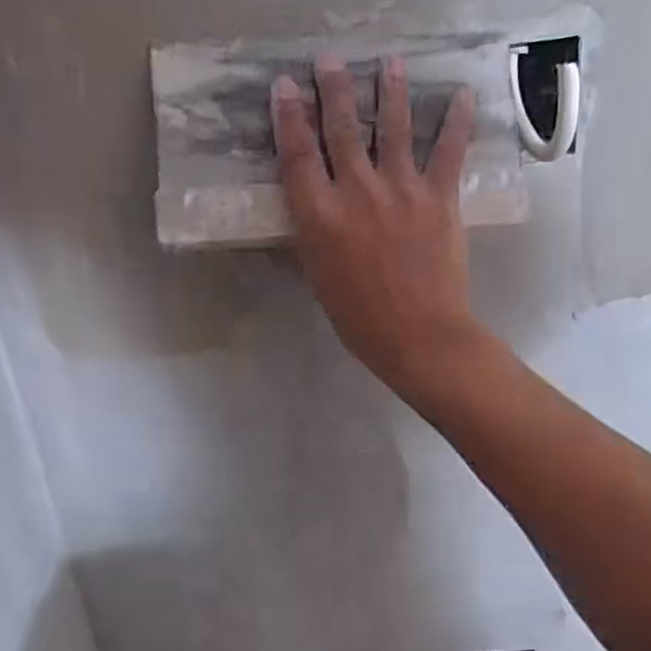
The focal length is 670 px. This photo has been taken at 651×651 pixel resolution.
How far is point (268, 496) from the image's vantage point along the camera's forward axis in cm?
51.5

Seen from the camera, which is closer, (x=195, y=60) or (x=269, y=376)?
(x=195, y=60)

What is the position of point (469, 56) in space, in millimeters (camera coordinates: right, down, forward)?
(82, -153, 381)

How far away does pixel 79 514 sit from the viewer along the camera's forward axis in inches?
19.12

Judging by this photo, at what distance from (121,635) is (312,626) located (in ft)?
0.50

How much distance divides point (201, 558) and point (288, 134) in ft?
1.13

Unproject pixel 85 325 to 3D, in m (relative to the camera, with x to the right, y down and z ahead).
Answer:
(-0.151, 0.000, 0.422)

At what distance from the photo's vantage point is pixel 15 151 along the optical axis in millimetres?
376

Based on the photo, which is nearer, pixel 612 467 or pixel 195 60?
pixel 612 467

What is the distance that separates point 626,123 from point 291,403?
11.25 inches

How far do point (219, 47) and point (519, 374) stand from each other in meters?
0.23

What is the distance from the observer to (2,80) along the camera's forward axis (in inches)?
14.16

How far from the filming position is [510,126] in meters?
0.38

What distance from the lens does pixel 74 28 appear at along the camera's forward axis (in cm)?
36.4

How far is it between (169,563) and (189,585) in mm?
26

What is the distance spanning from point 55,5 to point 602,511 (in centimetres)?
37.2

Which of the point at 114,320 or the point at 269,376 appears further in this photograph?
the point at 269,376

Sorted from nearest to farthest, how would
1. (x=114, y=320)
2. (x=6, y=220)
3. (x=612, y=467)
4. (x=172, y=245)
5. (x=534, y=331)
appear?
(x=612, y=467)
(x=172, y=245)
(x=6, y=220)
(x=114, y=320)
(x=534, y=331)

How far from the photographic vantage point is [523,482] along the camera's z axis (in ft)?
1.04

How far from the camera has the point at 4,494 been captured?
0.40 meters

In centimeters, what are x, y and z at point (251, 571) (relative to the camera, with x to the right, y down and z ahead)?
(-6.0, 19.9, 54.1)

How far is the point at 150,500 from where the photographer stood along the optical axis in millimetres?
502

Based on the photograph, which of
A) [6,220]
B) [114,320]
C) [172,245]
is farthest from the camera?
[114,320]
